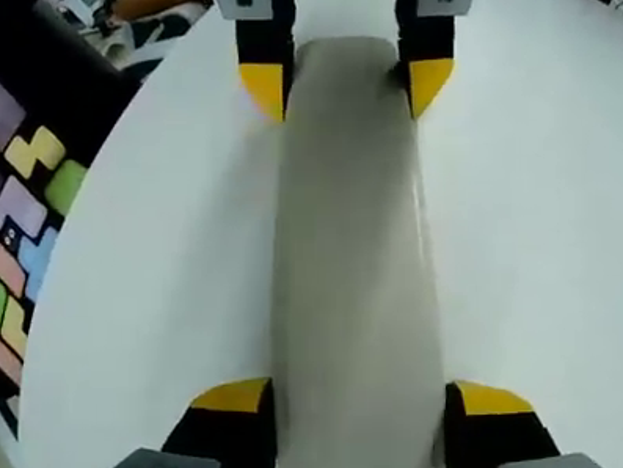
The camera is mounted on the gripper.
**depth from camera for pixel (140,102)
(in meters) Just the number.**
0.202

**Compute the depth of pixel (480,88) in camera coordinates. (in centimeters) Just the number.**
17.1

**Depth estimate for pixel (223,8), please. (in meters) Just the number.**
0.112

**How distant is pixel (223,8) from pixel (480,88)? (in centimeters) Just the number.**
15.5

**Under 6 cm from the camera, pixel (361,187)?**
no

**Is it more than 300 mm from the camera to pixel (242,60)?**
no

